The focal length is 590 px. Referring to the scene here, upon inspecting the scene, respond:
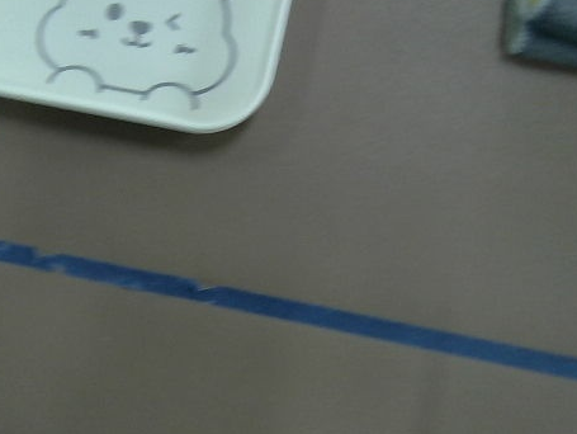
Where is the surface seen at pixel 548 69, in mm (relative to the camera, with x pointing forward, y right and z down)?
(309, 133, -76)

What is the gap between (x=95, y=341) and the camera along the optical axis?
27.9 centimetres

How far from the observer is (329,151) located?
0.294m

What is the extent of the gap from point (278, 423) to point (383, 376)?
0.054 m

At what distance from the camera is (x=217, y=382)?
0.280 metres

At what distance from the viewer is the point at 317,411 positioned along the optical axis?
28.0 cm

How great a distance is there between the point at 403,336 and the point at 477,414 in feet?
0.155

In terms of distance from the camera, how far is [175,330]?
0.281 meters

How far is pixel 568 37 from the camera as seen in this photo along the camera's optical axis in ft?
0.984

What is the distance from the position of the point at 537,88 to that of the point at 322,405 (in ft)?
0.628

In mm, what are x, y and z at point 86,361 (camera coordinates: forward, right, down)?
(278, -97, 69)

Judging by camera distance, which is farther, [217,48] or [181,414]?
[217,48]

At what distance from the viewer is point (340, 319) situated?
11.23 inches

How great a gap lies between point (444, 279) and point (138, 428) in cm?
16.2

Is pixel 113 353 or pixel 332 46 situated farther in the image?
pixel 332 46

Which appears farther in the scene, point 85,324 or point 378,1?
point 378,1

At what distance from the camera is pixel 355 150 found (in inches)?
11.63

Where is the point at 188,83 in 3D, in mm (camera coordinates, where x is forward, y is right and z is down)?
(296, -51, -68)

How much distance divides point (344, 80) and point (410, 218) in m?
0.078

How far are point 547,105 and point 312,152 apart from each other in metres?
0.121

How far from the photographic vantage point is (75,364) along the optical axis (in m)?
0.277
